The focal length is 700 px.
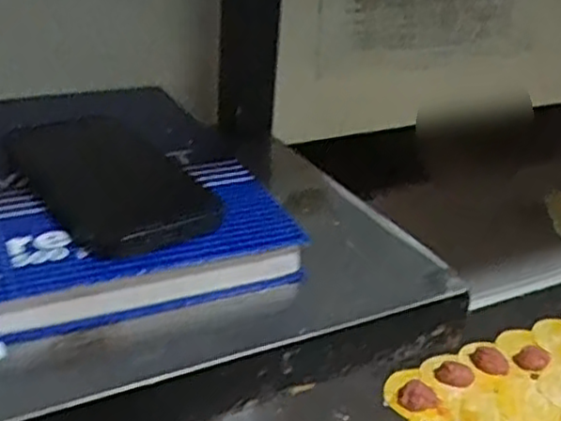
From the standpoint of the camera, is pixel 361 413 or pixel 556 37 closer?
pixel 361 413

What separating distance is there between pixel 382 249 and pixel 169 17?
0.295 metres

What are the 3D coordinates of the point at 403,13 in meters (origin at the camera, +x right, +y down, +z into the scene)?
(0.126, -0.201, 0.716)

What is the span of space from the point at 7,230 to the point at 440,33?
52.6 centimetres

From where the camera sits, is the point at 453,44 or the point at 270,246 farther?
the point at 453,44

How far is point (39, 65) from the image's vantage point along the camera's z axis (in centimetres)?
63.6

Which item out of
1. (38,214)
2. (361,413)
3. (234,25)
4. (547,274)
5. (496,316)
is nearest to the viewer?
(38,214)

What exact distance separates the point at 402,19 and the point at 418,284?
0.395 m

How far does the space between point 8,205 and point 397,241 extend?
0.783ft

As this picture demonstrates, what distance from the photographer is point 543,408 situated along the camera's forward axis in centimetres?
75.1

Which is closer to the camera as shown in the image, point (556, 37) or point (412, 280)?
point (412, 280)

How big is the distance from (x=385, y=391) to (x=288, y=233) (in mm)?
402

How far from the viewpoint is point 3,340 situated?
0.343 meters

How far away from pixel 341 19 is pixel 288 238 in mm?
355

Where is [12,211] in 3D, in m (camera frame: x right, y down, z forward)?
(-0.152, 0.001, 0.402)

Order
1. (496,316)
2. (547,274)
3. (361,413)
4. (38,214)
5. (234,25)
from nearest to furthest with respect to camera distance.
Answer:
(38,214)
(234,25)
(361,413)
(496,316)
(547,274)

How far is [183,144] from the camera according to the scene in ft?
1.677

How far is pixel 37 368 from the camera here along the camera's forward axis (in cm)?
34.0

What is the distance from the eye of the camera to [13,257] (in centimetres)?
36.4

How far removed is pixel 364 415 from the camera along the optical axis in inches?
28.53

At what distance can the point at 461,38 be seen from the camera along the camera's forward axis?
30.21 inches

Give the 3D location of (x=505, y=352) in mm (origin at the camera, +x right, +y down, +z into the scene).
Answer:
(264, 167, 821)

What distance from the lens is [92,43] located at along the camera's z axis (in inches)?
24.75
